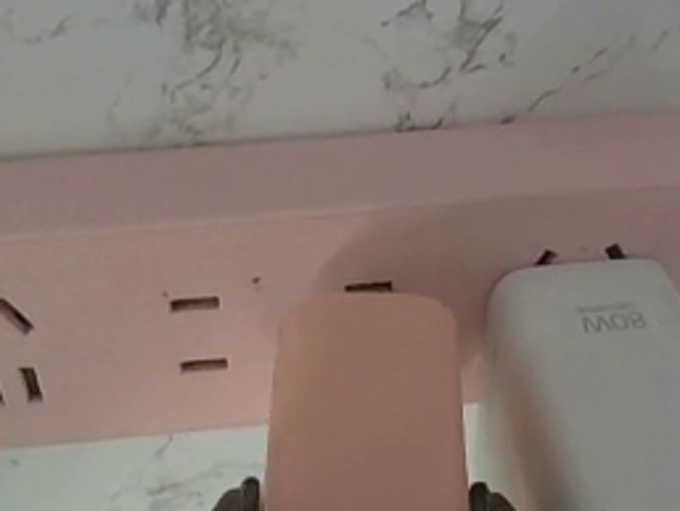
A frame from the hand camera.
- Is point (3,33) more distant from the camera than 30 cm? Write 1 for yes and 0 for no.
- 0
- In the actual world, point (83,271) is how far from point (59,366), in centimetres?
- roughly 1.9 cm
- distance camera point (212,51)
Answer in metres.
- Roughly 0.173 m.
